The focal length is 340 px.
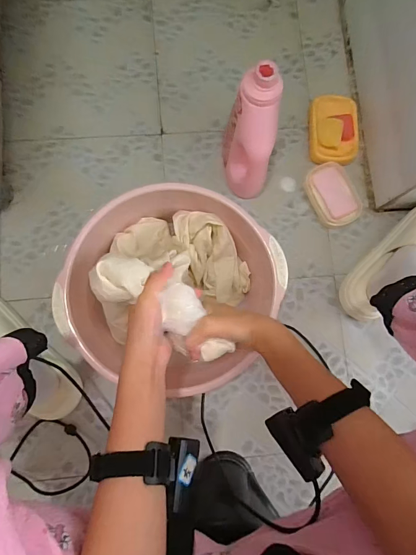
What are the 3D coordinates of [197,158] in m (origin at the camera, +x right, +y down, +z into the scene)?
(-0.021, -0.232, 0.670)

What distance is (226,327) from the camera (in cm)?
39.3

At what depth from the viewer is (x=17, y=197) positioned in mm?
637

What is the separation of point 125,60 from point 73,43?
110mm

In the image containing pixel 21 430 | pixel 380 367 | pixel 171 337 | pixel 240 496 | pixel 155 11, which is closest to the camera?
pixel 171 337

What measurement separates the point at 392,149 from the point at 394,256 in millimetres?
184

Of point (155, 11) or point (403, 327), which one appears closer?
point (403, 327)

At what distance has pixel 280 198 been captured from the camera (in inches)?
25.99

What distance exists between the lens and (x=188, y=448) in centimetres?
37.1

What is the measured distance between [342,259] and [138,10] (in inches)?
25.58

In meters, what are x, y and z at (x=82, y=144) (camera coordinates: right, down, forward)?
(-0.242, -0.257, 0.663)

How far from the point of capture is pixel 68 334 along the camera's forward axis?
0.48m

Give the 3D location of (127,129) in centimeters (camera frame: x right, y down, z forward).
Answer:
(-15.9, -29.2, 67.5)

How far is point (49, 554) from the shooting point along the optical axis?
256 millimetres

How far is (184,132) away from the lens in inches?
26.39

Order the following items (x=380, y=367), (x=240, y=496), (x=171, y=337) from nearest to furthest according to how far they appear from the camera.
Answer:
1. (x=171, y=337)
2. (x=240, y=496)
3. (x=380, y=367)

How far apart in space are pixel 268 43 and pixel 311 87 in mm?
126

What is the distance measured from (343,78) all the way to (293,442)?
699mm

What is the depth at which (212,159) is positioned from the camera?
66.8cm

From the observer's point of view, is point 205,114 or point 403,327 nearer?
point 403,327

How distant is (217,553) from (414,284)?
0.38 metres

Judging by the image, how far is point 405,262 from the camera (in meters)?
0.57

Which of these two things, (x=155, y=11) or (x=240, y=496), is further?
(x=155, y=11)
